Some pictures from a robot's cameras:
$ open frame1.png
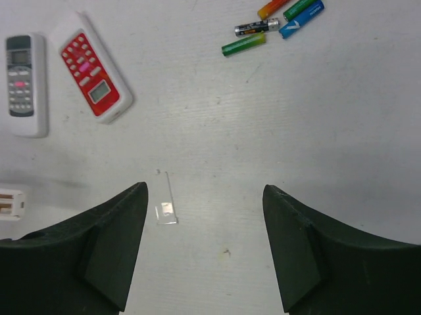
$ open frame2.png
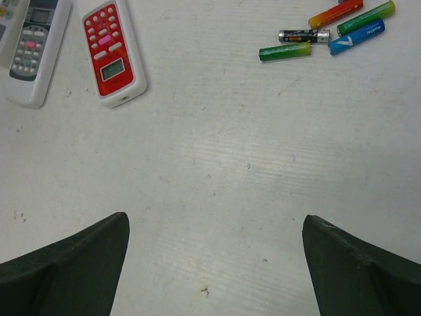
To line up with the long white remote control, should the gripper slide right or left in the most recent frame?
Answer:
Left.
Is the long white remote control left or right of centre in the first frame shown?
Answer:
Left.
